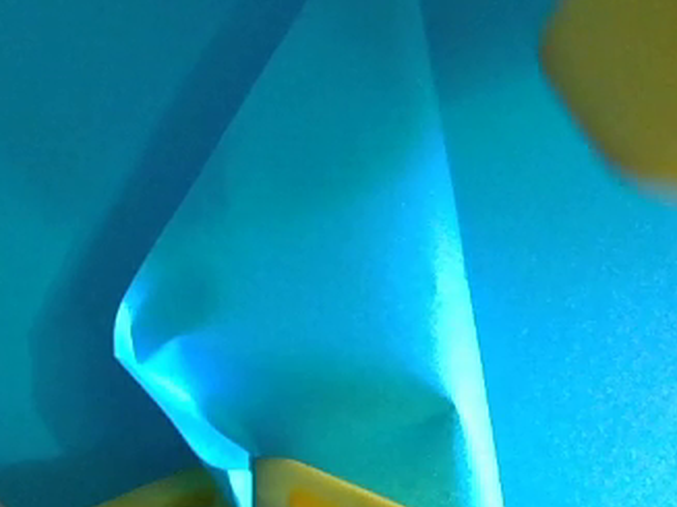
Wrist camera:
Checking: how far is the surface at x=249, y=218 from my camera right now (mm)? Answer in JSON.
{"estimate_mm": 88}

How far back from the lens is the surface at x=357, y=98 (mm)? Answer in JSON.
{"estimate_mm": 94}

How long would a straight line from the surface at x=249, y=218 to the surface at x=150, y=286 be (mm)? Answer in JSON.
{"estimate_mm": 13}

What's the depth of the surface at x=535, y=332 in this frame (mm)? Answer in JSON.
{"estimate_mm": 107}

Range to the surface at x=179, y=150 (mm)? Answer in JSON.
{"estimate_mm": 99}

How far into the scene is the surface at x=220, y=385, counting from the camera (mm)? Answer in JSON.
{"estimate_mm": 88}

